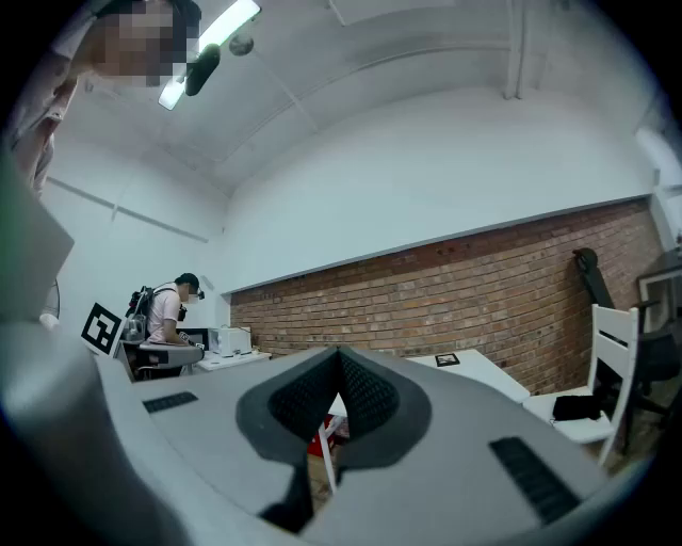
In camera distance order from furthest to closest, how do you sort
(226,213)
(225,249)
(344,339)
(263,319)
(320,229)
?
(226,213)
(225,249)
(263,319)
(320,229)
(344,339)

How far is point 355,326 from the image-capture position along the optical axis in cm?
108.0

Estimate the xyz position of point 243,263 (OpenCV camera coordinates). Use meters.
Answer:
(-1.095, -0.073, 1.607)

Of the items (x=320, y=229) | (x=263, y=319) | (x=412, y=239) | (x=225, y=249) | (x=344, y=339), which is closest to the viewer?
(x=412, y=239)

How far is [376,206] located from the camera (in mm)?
1052

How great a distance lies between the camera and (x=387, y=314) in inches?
39.73

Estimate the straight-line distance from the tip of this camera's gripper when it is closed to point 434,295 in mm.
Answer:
989

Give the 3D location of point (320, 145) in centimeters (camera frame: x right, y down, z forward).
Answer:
(-24.9, -138.5, 150.7)

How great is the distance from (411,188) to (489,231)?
1.959 feet

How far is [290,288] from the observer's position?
4.645ft

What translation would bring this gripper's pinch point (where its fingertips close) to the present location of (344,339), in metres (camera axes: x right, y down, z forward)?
(0.021, 0.439, 0.984)

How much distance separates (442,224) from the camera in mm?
839

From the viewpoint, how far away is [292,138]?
1.636 metres

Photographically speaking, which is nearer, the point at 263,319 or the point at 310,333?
the point at 310,333

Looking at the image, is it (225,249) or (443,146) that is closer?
(443,146)

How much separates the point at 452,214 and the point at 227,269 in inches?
91.26

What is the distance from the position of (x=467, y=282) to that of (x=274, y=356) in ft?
5.417

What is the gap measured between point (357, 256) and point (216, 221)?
7.537ft

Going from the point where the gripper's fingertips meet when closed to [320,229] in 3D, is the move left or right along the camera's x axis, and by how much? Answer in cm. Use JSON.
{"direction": "left", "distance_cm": 16.8}

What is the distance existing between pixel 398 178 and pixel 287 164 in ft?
4.608

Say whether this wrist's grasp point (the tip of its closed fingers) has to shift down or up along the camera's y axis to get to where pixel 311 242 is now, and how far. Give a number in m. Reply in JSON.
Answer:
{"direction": "up", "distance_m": 0.272}

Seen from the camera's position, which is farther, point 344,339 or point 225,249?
point 225,249

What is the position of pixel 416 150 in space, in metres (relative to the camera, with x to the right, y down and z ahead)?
(0.567, -0.924, 1.007)

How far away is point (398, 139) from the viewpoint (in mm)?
1100

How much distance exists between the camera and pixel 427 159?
3.126 ft

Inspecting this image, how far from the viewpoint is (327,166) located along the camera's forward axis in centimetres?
136.2

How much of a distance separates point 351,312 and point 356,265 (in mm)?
352
